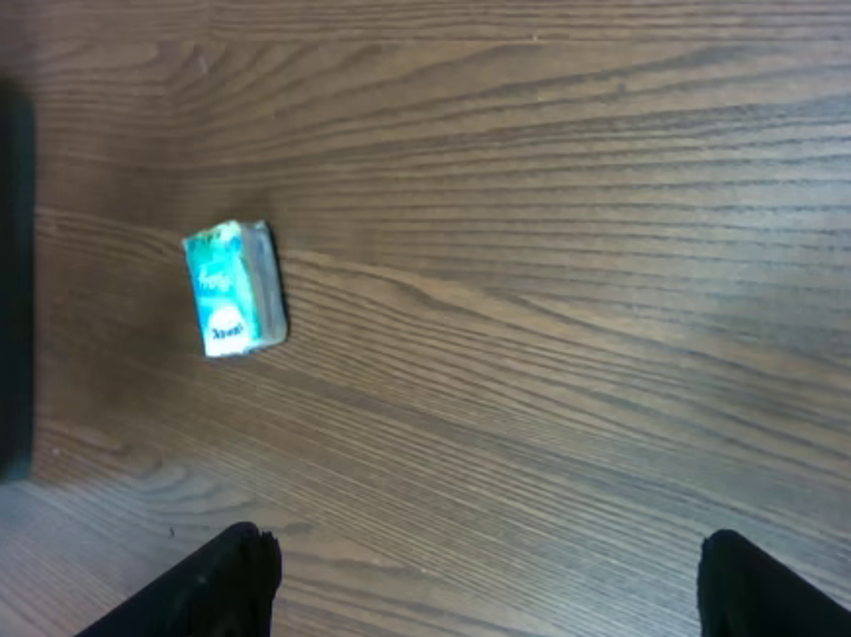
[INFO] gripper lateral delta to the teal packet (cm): left 15.7
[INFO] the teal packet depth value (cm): 36.2
